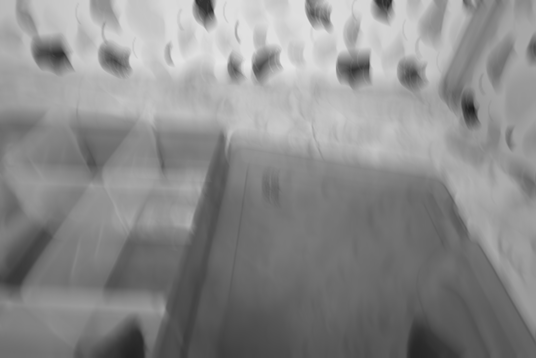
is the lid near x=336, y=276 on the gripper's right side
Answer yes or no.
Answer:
yes
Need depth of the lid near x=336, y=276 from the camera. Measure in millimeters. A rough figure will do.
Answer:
195 mm
